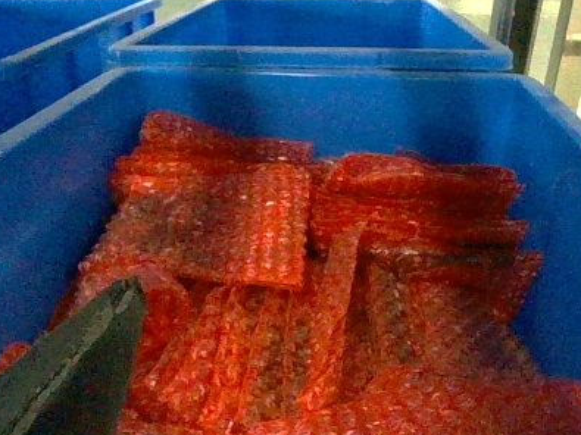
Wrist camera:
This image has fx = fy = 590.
(1) how far forward must the claw go to be level with the packets located at (x=328, y=282)
In m, please. Reply in plain English.
Solution: The packets located at (x=328, y=282): 0.184 meters.
(2) Quick one: lateral offset from the jaws to the packets located at (x=328, y=282) (m)? Reply in plain English.
Solution: 0.008 meters left, roughly.
